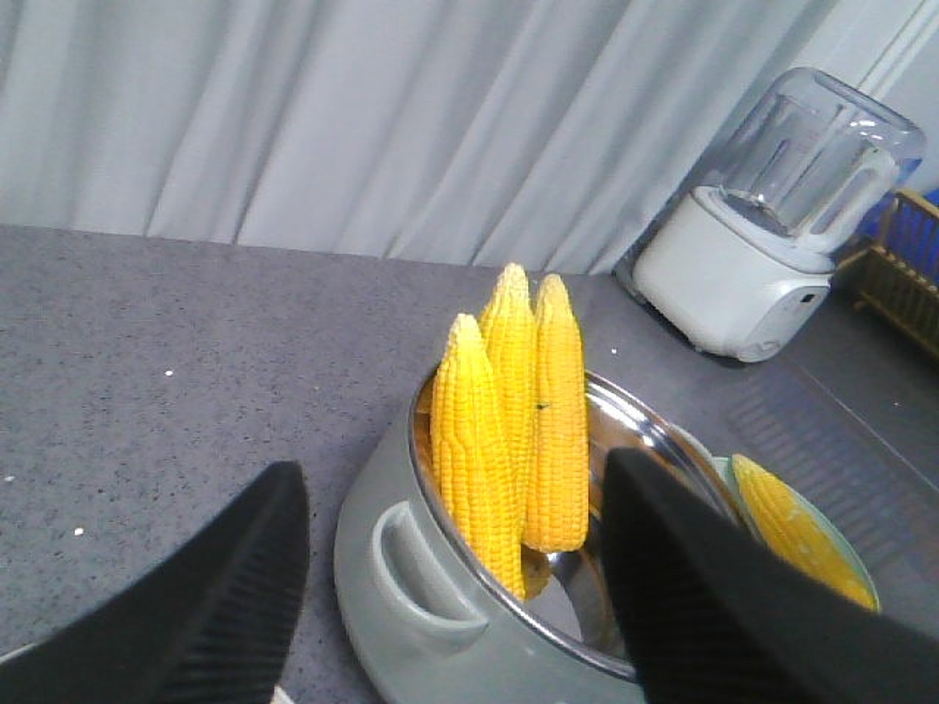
**Tell me the horizontal and vertical moves to align the end effector with the pot at <437, 631>. Use a full sentence.**
The end effector points straight at the pot at <437, 631> after shifting 0.1 in left and 7.0 in down.

**Give the along-axis distance from the fingertip plane to the pot at <437, 631>. Use a full sentence.**
For the fingertips to be even with the pot at <437, 631>, the arm must advance 6.1 in.

